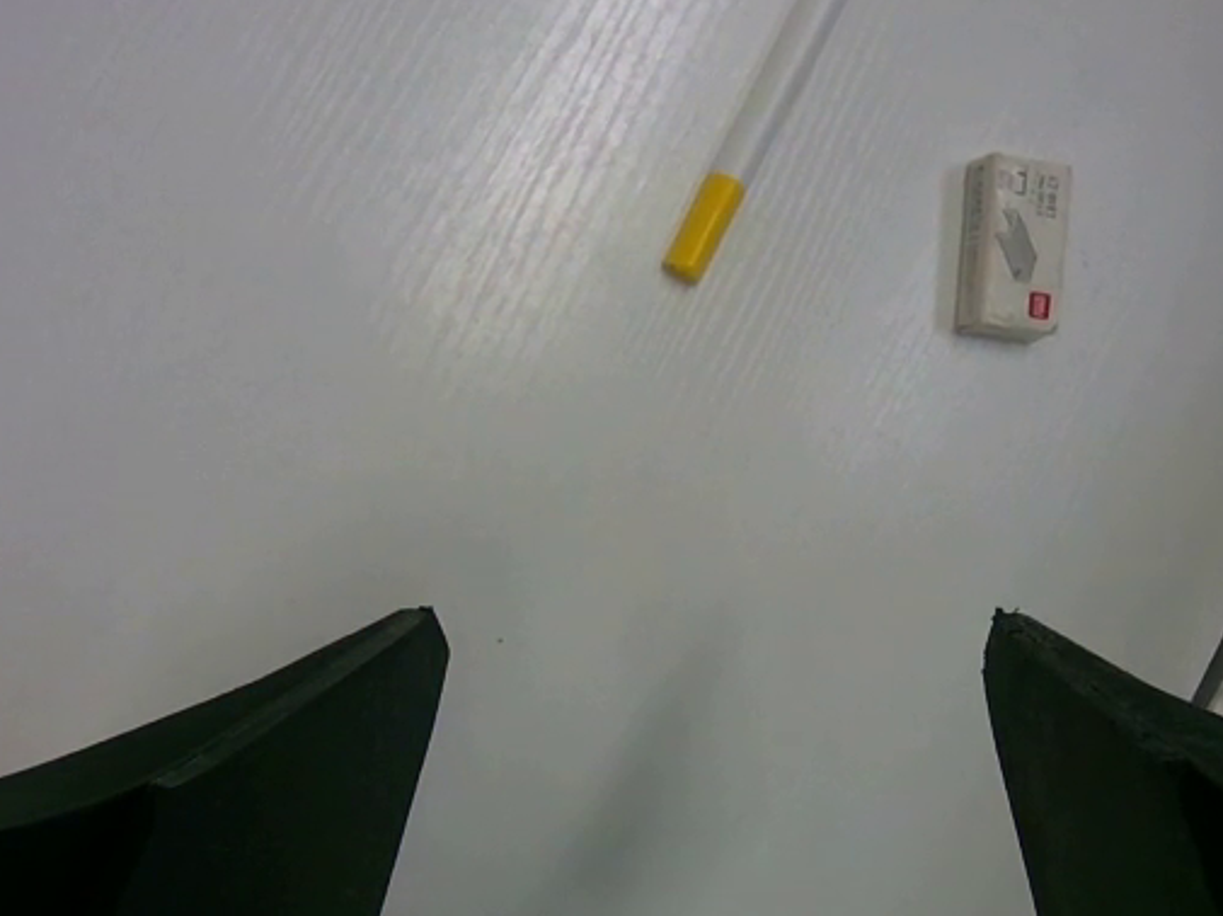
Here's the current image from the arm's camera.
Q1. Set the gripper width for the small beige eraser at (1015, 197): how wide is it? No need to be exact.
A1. 3 cm

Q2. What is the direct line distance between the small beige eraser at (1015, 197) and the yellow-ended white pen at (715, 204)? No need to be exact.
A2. 10 cm

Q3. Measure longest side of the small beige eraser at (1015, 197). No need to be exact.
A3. 6 cm

